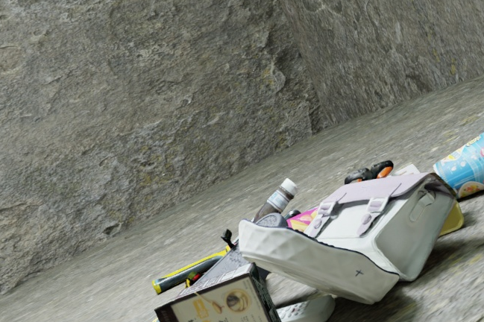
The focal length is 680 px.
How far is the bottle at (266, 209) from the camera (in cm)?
138.9
